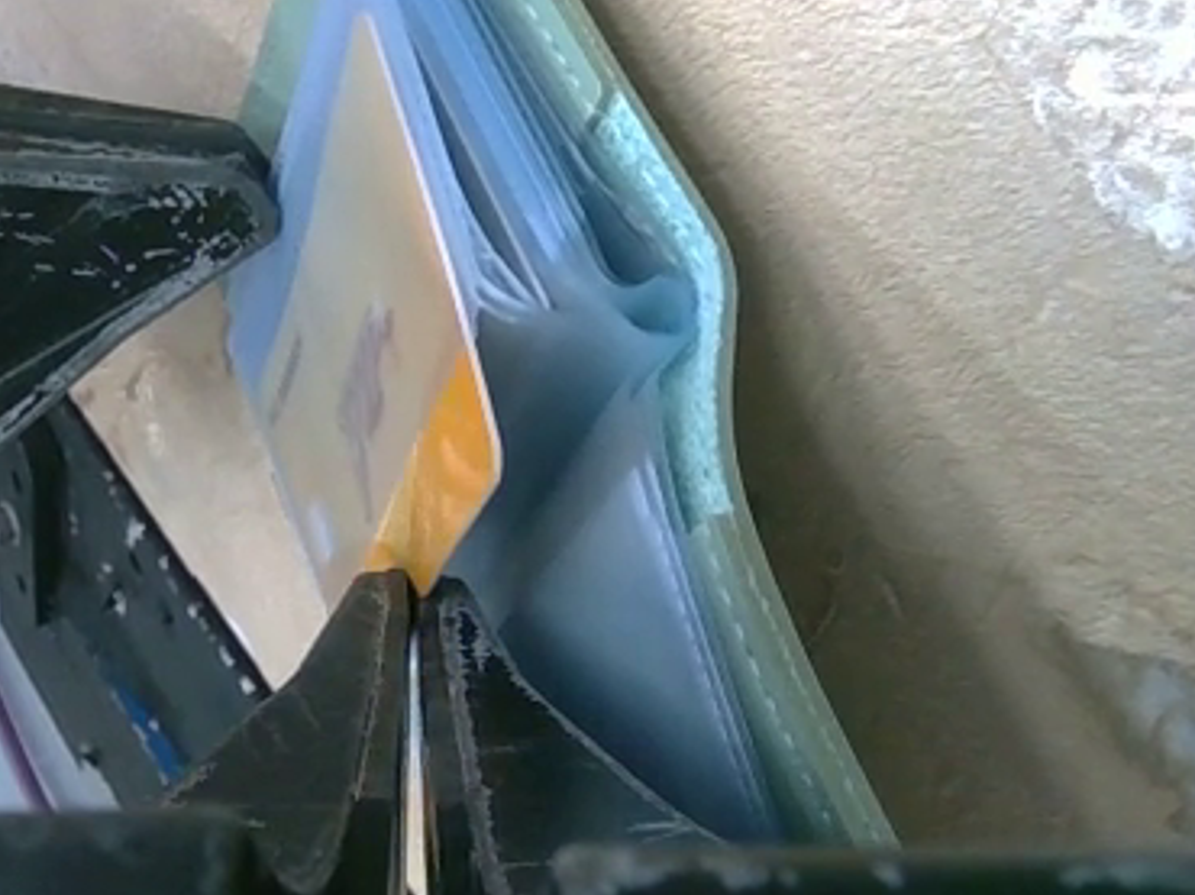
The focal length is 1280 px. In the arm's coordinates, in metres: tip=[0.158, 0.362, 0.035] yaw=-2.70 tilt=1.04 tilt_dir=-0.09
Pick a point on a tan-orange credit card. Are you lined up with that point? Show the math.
Tan-orange credit card: pixel (379, 421)
Spot straight below the gripper: (566, 549)
Offset right in the picture ≈ -0.012 m
Offset up in the picture ≈ 0.018 m
Picture right, in the arm's axes = (cos(yaw), sin(yaw)) = (cos(-2.70), sin(-2.70)) = (-0.904, -0.427)
Picture up, in the arm's axes = (-sin(yaw), cos(yaw)) = (0.427, -0.904)
Move = offset right × picture right + offset up × picture up = -0.012 × (-0.904, -0.427) + 0.018 × (0.427, -0.904) = (0.019, -0.011) m
New position = tip + move = (0.158, 0.362) + (0.019, -0.011) = (0.177, 0.351) m
Length of the move = √(0.019² + (-0.011)²) = 0.022 m
Lined up (within 0.02 m)? 0.022 ≥ 0.02, so no
